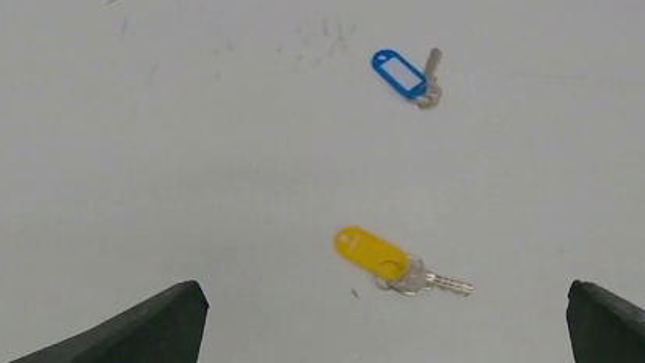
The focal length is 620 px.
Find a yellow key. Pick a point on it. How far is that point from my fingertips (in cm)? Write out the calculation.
Where the fingertips would meet: at (383, 293), depth ≈ 14.9 cm
Yellow key: at (358, 244), depth ≈ 38.0 cm
Forward = object depth - fingertip depth = 38.0 - 14.9 = 23.1 cm
Right of the fingertips ≈ -1.8 cm
Down from the fingertips ≈ -0.3 cm
Distance = sqrt(forward^2 + right^2 + down^2) = sqrt(23.1^2 + (-1.8)^2 + (-0.3)^2) = 23.2 cm
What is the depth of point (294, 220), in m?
0.391
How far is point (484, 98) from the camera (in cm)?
44.1
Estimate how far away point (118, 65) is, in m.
0.430
